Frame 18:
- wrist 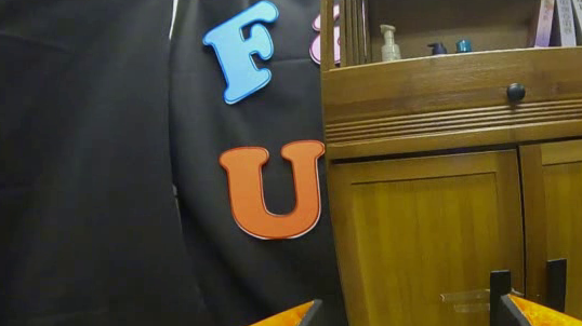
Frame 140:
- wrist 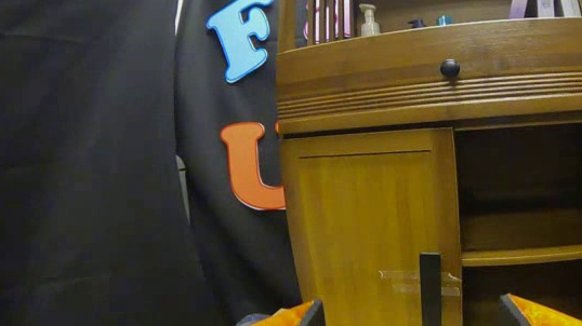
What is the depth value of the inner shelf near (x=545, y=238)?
419 mm
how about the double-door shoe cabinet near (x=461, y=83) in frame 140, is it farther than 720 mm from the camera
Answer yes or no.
No
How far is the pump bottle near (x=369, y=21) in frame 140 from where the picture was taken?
754 mm
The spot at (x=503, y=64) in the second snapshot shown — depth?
369 mm
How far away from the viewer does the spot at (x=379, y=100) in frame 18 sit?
471 mm
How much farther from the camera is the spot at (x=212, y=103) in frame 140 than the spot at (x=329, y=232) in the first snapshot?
200 mm
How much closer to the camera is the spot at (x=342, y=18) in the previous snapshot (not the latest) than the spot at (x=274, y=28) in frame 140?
444 mm
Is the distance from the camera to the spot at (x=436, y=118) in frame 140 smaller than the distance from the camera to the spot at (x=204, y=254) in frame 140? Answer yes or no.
Yes
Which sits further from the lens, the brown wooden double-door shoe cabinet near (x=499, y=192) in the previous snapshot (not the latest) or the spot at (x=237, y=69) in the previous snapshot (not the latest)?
The spot at (x=237, y=69) in the previous snapshot (not the latest)
